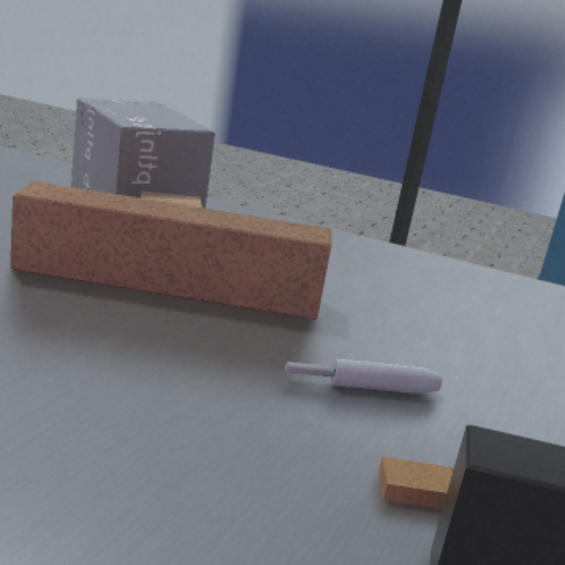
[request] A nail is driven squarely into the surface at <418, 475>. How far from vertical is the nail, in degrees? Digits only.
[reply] 0
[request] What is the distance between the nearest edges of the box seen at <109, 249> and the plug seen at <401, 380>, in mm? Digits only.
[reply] 59
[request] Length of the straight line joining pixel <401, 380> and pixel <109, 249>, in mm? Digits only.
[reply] 140
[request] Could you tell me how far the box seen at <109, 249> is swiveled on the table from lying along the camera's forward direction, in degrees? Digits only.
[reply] 89
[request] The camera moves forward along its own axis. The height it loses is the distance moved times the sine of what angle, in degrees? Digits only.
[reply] 18
